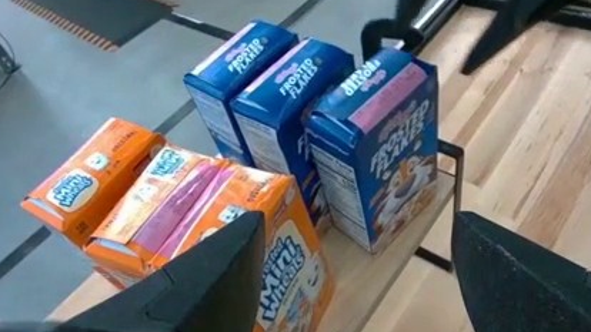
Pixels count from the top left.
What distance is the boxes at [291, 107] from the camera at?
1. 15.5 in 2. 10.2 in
2.

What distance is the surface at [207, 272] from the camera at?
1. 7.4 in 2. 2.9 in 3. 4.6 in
2.

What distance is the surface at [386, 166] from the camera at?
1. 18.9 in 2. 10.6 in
2.

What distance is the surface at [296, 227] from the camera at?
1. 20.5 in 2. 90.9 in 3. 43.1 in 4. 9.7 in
4.

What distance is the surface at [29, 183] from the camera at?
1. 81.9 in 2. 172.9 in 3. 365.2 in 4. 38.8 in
1.

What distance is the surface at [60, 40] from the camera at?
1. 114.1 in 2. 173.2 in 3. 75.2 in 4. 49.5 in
1.

